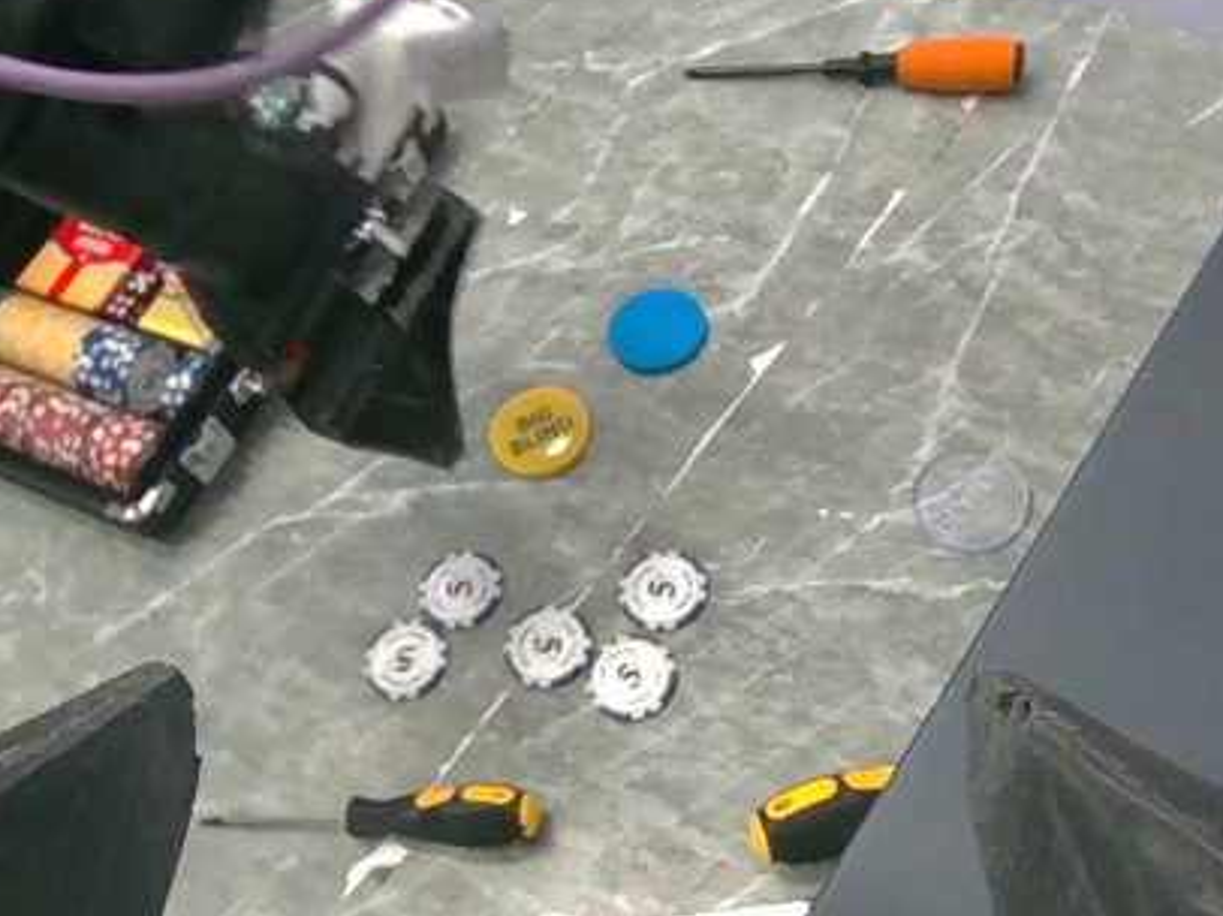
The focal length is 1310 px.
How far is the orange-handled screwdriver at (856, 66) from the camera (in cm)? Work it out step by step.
Real size ≈ 15.2 cm
Edge pixels: (751, 66), (1025, 66)
Size in pixels = 1025 - 751 = 274 px
Distance = focal length * real size / size in pixels = 1310 * 15.2 / 274 = 72.7 cm
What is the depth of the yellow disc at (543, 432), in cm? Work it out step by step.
Real size ≈ 4.9 cm
Edge pixels: (492, 432), (588, 432)
Size in pixels = 588 - 492 = 96 px
Distance = focal length * real size / size in pixels = 1310 * 4.9 / 96 = 66.9 cm
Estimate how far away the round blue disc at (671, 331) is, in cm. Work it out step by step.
Real size ≈ 4.9 cm
Edge pixels: (609, 331), (706, 331)
Size in pixels = 706 - 609 = 97 px
Distance = focal length * real size / size in pixels = 1310 * 4.9 / 97 = 66.2 cm
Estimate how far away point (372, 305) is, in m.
0.474
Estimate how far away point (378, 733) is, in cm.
58.6
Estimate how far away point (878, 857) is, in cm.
20.3
